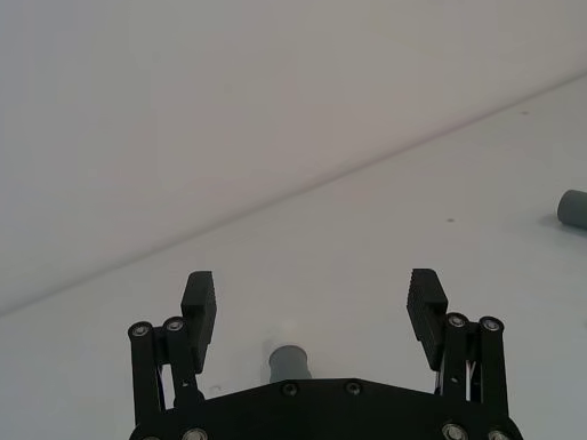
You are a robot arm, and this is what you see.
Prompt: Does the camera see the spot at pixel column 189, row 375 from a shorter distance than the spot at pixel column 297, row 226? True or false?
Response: true

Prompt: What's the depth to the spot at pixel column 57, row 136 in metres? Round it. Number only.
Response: 0.39

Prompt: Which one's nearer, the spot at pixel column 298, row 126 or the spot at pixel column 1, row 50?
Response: spot at pixel column 1, row 50

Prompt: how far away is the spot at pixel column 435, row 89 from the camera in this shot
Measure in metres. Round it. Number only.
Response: 0.58

